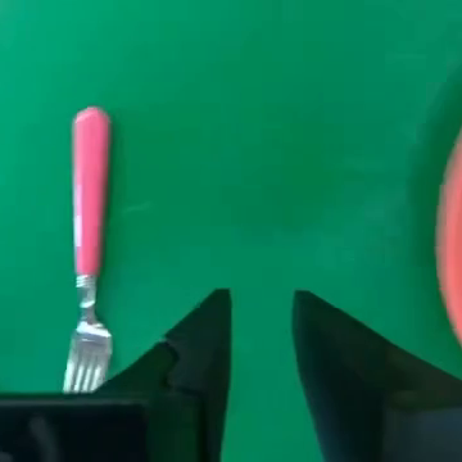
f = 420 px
Prompt: Give the pixel coordinates of the pink-handled fork. Don't guess: give "absent" if it isn't shown.
Response: (87,244)

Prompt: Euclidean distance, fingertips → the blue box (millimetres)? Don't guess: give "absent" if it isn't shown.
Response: absent

